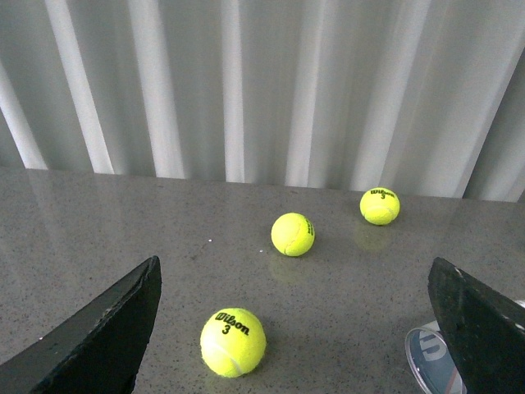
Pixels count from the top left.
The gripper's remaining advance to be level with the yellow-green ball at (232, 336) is 5.2in.
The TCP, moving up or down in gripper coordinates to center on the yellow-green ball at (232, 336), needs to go 8.0in down.
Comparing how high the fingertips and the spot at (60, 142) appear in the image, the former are lower.
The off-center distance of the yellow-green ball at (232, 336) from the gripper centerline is 1.5in left.
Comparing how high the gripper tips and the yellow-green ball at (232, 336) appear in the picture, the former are higher.
